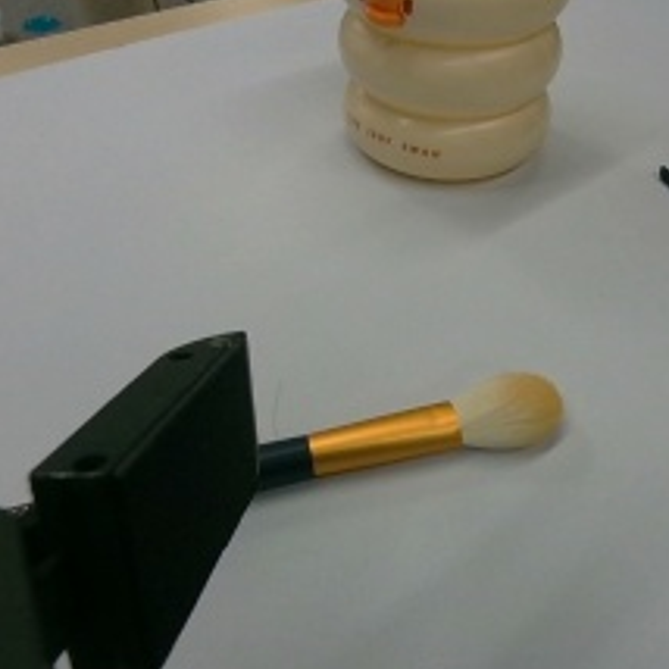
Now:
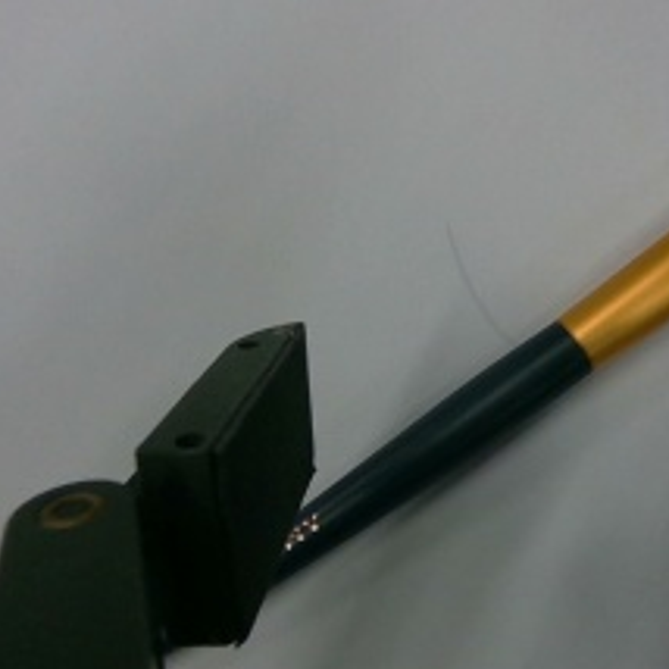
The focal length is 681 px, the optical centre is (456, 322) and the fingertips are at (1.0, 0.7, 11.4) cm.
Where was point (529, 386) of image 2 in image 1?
[269, 467]
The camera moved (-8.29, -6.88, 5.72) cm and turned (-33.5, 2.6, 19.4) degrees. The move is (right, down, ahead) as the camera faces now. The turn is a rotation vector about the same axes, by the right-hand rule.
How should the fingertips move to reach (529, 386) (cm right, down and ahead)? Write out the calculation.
Match in image 1: (269, 467)
Lens distortion: small
Without the rotation = (269, 467) rotated by (33.5, -2.6, -19.4) degrees = (222, 126)
Disparity in x = 222 - 529 = -307 px
Pixels from centre = 222 - 456 = -234 px
Depth = (focal length × move right - pixels from centre × move ahead) / disparity = (681 × (-8.29) - (-234) × 5.72) / (-307) = (-5645.49 - (-1338.48)) / (-307) = -4307.01 / (-307) = 14.0 cm
Right of the camera = (x - centre x) × depth / focal length = (529 - 456) × 14.0 / 681 = 1.5 cm
Down from the camera = (y - centre y) × depth / focal length = (386 - 322) × 14.0 / 681 = 1.3 cm
Offset = (right, down, depth) - fingertips = (1.5, 1.3, 14.0) - (1.0, 0.7, 11.4) = (0.5, 0.6, 2.6) cm
Between the fingers? no
